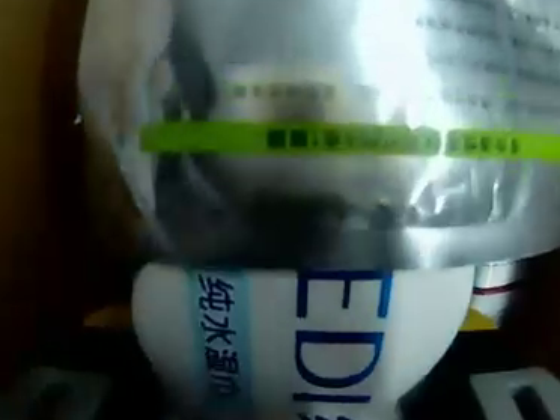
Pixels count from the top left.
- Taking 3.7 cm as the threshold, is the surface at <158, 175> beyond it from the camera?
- yes
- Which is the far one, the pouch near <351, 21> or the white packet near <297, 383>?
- the white packet
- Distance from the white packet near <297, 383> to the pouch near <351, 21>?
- 7.1 cm
